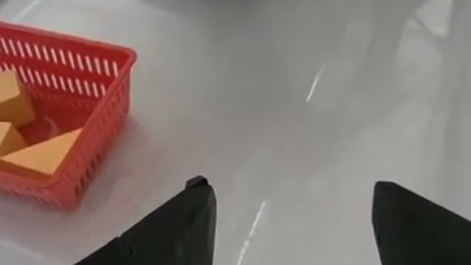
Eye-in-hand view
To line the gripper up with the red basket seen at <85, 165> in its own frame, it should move 11.9 centimeters to the left and 6.9 centimeters down.
